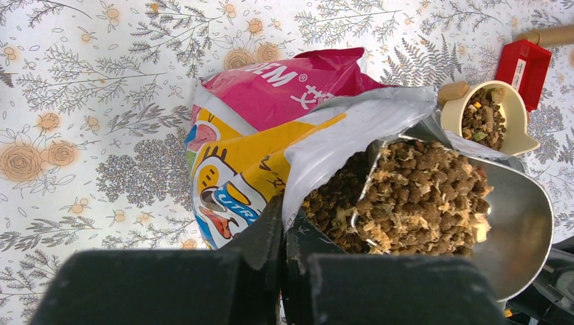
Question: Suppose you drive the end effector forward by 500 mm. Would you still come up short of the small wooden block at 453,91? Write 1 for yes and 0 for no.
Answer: 0

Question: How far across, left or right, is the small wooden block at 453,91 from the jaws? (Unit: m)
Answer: right: 0.243

